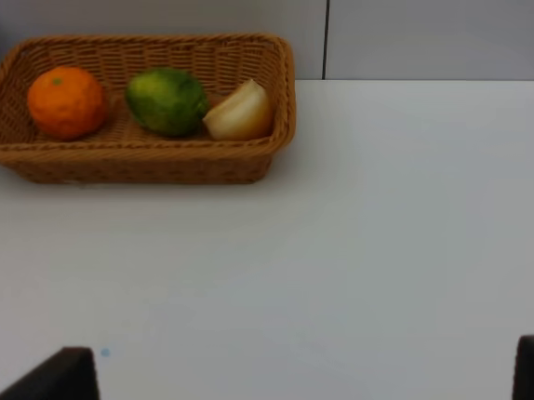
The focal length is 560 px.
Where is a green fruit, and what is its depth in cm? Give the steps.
Location: (166, 100)
Edges: (127, 102), (207, 102)
Size in the image = 207 - 127 = 80 px
True size ~ 7.7 cm
Distance from the camera = focal length * true size / size in the image = 560 * 7.7 / 80 = 53.9 cm
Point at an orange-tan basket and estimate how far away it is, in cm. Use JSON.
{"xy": [123, 153], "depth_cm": 48.2}
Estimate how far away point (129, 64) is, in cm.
61.8
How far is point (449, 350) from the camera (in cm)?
41.8
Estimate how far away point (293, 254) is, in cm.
48.6
